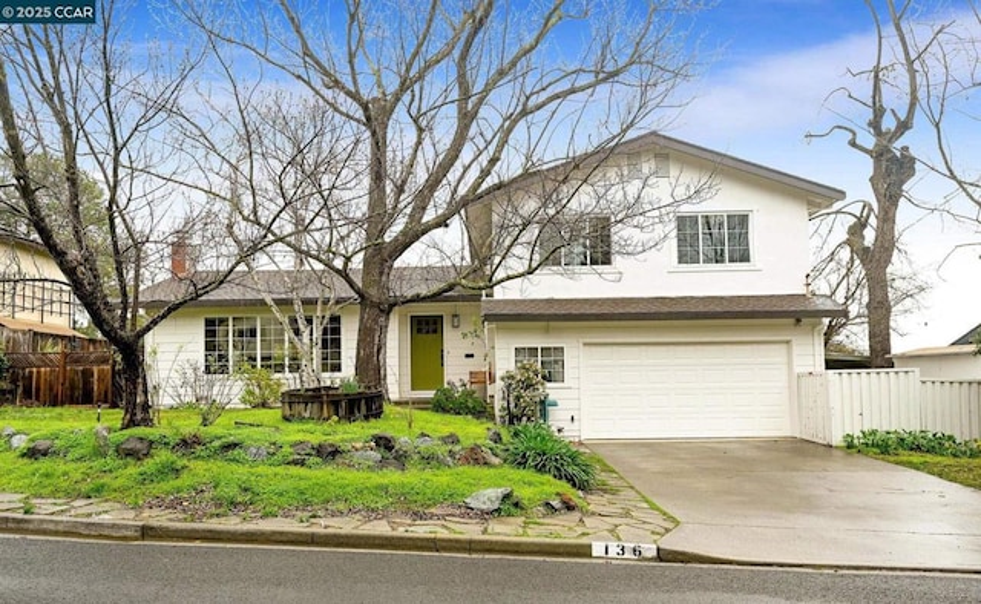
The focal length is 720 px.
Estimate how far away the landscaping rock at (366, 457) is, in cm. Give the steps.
Endpoints: (351, 457), (381, 458)
True span ≈ 38.0 cm
Apparent span = √((381 - 351)² + (458 - 457)²) = 30 px
Depth = focal length × true span / apparent span = 720 × 38.0 / 30 = 912.0 cm
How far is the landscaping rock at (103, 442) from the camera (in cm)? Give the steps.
Endpoints: (101, 425), (103, 456)
True span ≈ 39.6 cm
Apparent span = √((103 - 101)² + (456 - 425)²) = 31 px
Depth = focal length × true span / apparent span = 720 × 39.6 / 31 = 919.7 cm
